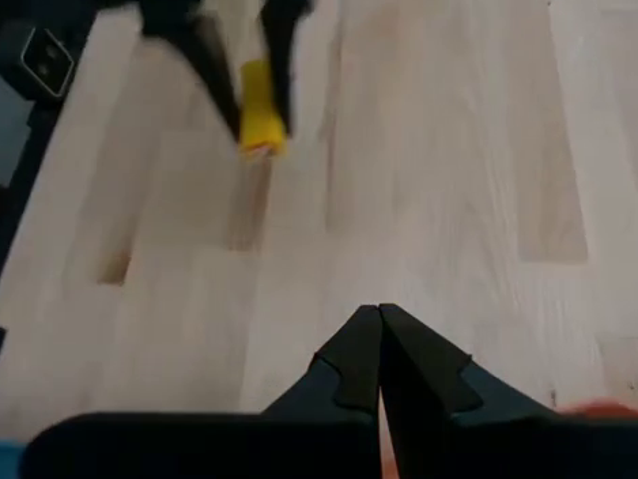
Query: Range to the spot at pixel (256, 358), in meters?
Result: Roughly 0.287 meters from the viewpoint.
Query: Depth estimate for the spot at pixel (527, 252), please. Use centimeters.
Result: Maybe 30.5 centimeters.
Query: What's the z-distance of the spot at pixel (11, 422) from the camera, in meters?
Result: The camera is 0.280 meters from the spot at pixel (11, 422).
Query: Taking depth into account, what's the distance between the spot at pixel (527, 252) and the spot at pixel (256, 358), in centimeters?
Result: It's about 20.1 centimeters.
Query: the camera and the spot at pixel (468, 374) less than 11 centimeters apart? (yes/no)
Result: yes
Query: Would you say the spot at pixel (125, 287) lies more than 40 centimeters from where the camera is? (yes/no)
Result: no
